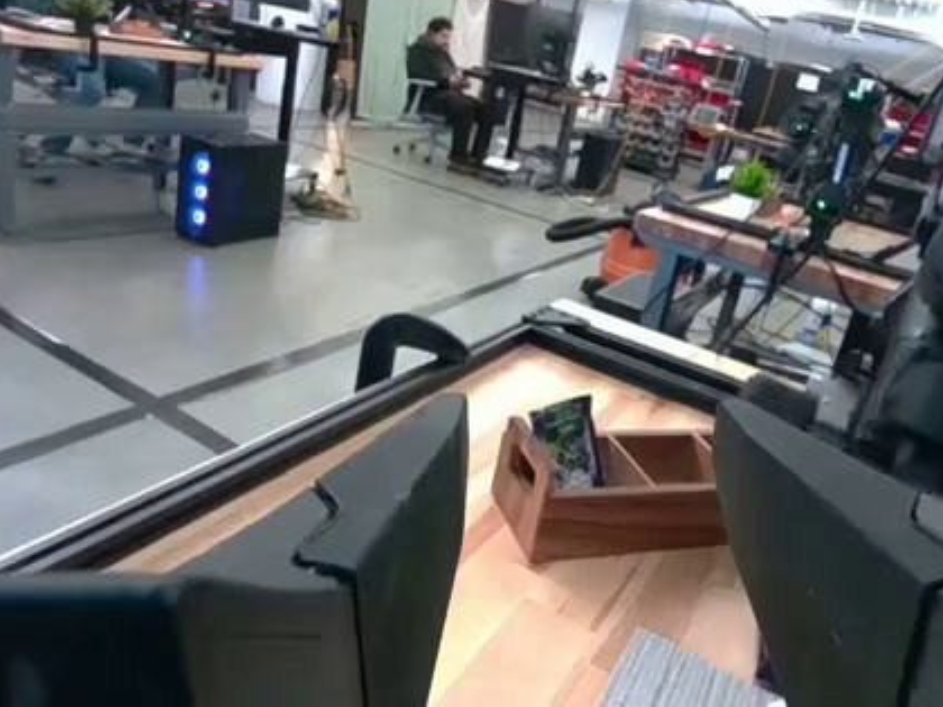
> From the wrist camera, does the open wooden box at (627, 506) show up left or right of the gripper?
right
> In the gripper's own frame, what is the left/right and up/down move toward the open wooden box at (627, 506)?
1.8 inches right, 9.1 inches down
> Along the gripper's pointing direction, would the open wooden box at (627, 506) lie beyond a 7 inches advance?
Yes
